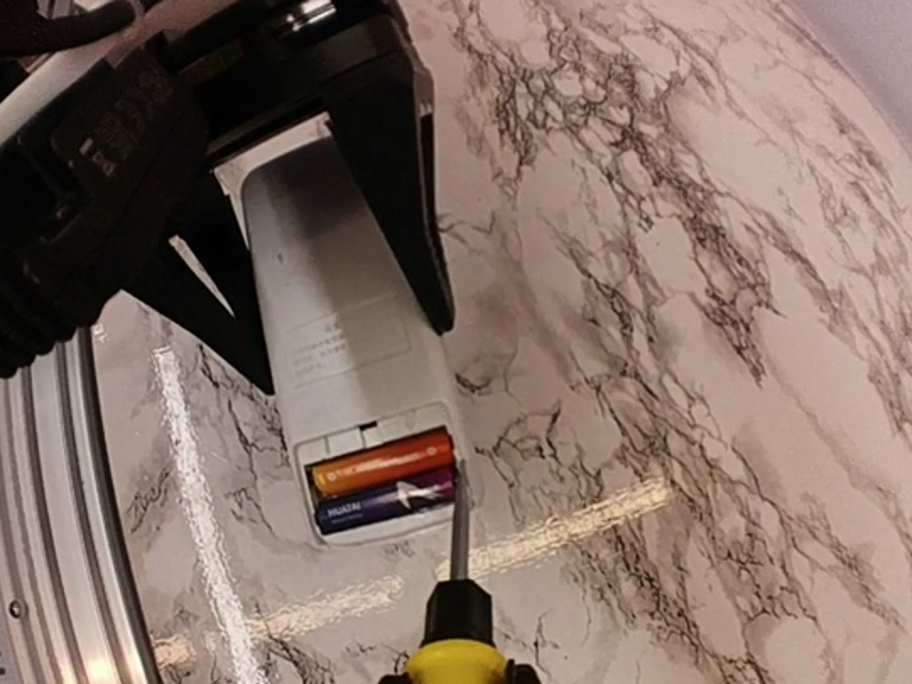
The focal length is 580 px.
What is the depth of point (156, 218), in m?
0.07
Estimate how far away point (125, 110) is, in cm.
6.7
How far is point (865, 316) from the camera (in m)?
0.34
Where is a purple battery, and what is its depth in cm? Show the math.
Position in the image: (416, 494)
Opposite edges: (318, 521), (453, 483)
Size in the image = √((453 − 318)² + (521 − 483)²) = 140 px
Real size ≈ 4.2 cm
Distance from the camera = focal length × real size ÷ size in the image = 580 × 4.2 ÷ 140 = 17.4 cm
